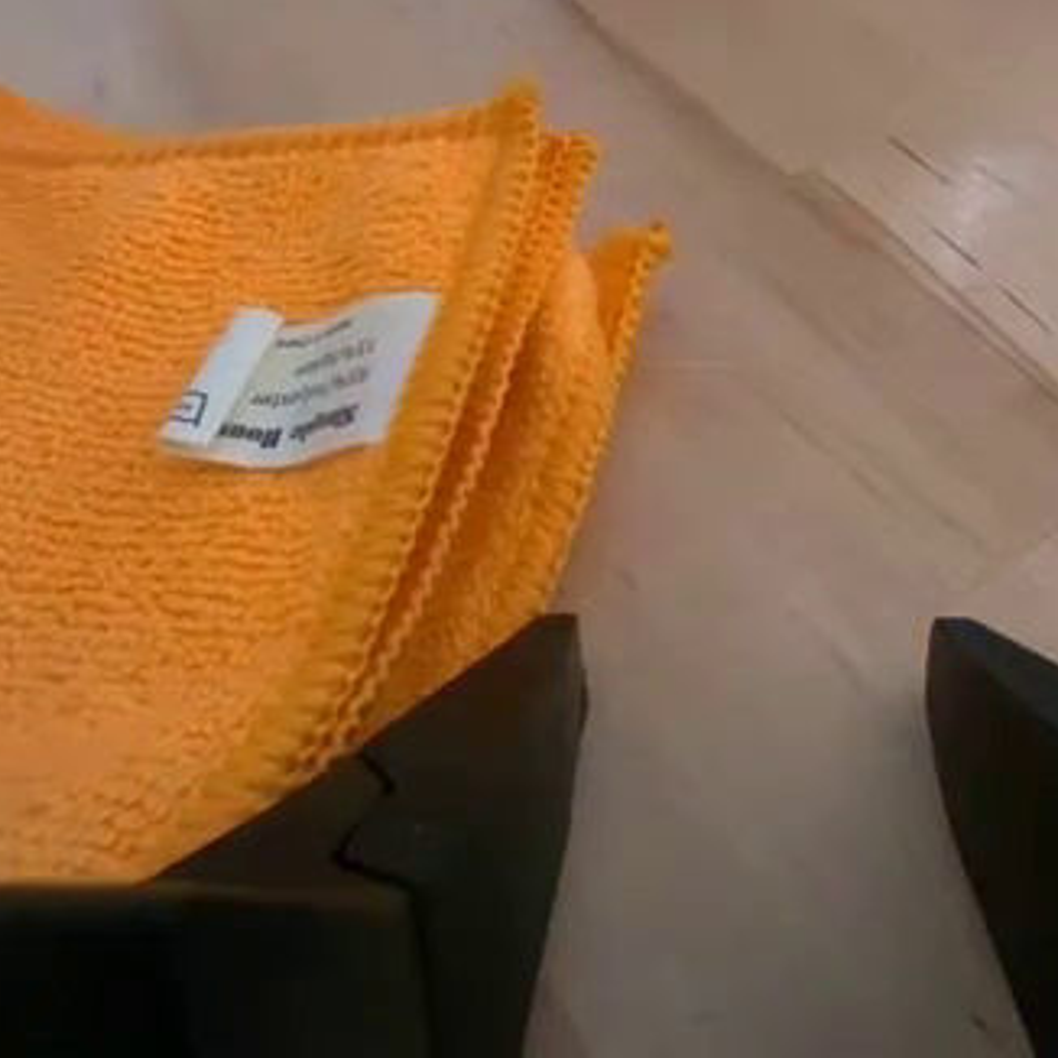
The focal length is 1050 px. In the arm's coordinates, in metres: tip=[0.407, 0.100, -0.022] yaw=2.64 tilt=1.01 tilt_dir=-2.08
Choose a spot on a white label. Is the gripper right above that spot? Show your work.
White label: pixel (303, 378)
Going straight down, the gripper lands at: (768, 663)
Offset right in the image ≈ -0.055 m
Offset up in the image ≈ 0.035 m
Image right, in the arm's axes = (cos(yaw), sin(yaw)) = (cos(2.64), sin(2.64)) = (-0.877, 0.481)
Image up, in the arm's axes = (-sin(yaw), cos(yaw)) = (-0.481, -0.877)
Move = offset right × image right + offset up × image up = -0.055 × (-0.877, 0.481) + 0.035 × (-0.481, -0.877) = (0.031, -0.057) m
Goal = tip + move = (0.407, 0.100) + (0.031, -0.057) = (0.438, 0.043) m
Length of the move = √(0.031² + (-0.057)²) = 0.065 m
Lined up (within 0.02 m)? 0.065 ≥ 0.02, so no
